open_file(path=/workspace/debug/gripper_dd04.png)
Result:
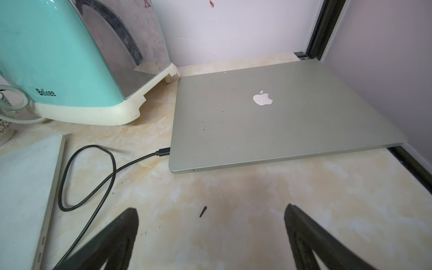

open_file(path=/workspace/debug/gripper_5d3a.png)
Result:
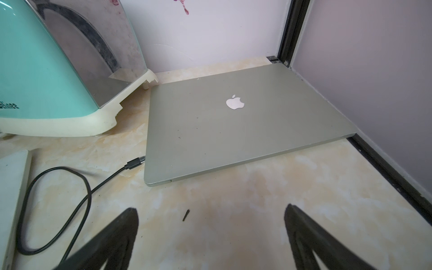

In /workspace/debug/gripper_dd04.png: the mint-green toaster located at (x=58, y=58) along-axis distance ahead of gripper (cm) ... 14.1
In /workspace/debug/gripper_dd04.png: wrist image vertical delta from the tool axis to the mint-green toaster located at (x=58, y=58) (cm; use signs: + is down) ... -8.1
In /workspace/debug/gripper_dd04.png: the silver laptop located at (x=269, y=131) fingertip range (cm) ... 17.3
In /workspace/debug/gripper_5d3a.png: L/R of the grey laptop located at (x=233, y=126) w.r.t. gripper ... right
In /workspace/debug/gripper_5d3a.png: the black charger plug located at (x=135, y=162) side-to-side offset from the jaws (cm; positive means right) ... -11.5
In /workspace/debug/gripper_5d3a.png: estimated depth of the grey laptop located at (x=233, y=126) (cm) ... 25.7
